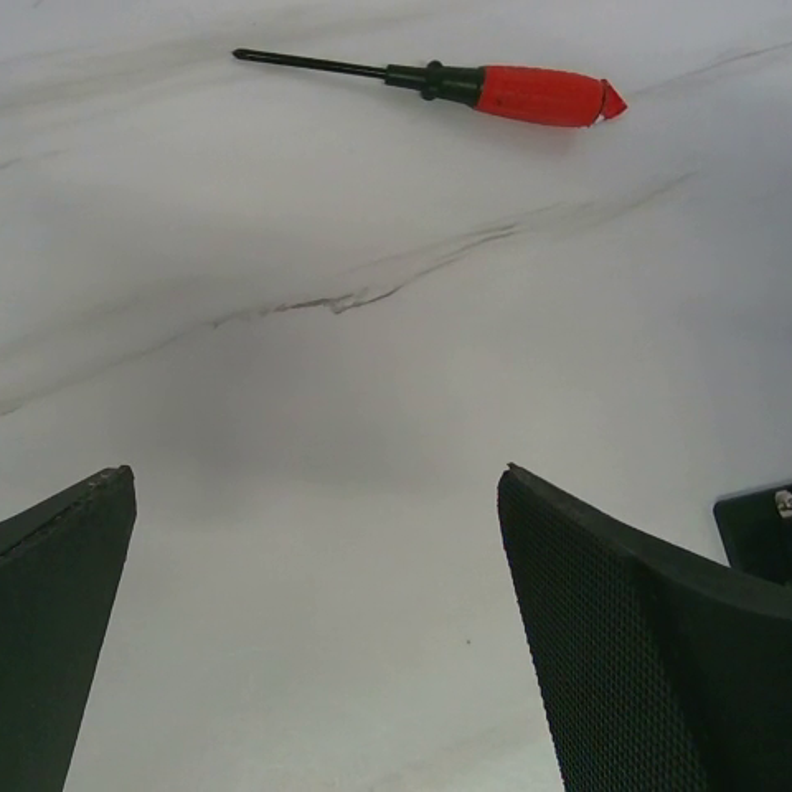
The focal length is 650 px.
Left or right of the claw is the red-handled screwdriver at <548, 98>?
Right, judging by the image.
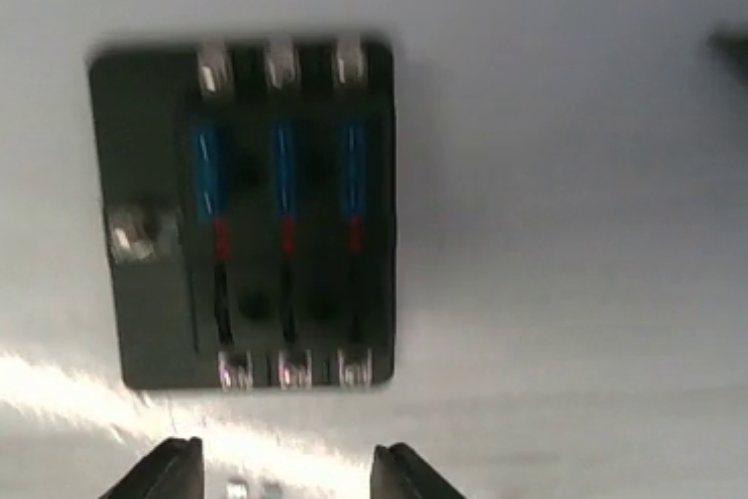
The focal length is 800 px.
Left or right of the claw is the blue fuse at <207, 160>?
Left, judging by the image.
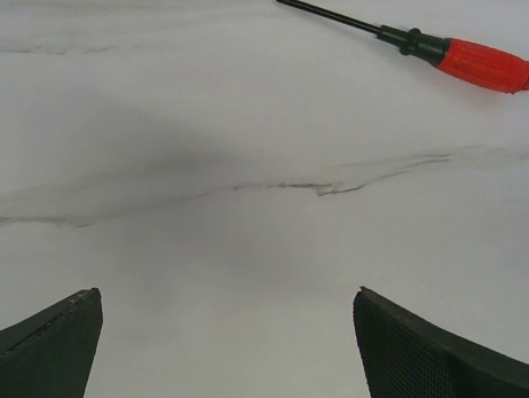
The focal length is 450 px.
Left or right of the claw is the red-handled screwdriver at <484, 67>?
Right, judging by the image.
